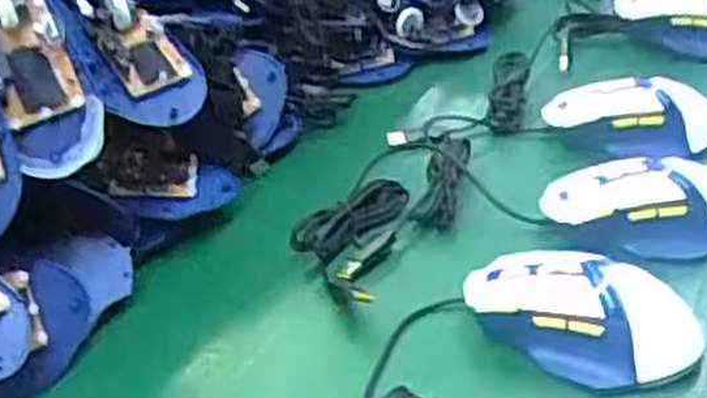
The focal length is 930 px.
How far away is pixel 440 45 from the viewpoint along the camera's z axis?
32.73 inches

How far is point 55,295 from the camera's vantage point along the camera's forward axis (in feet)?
1.683

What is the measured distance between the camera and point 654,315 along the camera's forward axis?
1.639 feet

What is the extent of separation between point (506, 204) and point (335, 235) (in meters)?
0.117

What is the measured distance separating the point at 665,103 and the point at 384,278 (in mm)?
247

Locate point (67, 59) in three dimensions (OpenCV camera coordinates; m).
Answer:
(-0.155, -0.076, 0.492)

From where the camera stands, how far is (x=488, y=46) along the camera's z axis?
2.763 ft

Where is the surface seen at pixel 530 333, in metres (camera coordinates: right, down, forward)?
(0.092, 0.070, 0.495)

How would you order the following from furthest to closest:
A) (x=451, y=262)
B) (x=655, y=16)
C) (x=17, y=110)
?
1. (x=655, y=16)
2. (x=451, y=262)
3. (x=17, y=110)

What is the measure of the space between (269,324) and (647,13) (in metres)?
0.469

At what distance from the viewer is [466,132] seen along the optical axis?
2.326ft

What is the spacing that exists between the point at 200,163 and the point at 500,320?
248 mm

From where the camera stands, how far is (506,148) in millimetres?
703

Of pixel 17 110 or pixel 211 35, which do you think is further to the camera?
pixel 211 35

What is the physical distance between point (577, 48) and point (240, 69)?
31.3 centimetres

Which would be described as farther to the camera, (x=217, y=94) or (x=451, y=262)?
(x=217, y=94)

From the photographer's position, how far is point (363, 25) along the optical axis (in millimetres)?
807

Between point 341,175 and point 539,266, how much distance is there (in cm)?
23.1

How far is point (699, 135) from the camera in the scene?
678 mm

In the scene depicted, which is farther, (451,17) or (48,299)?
(451,17)

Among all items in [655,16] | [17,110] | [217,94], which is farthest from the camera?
[655,16]

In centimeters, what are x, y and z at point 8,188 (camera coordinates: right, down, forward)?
(-17.9, -0.5, 47.0)

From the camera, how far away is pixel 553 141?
687 millimetres
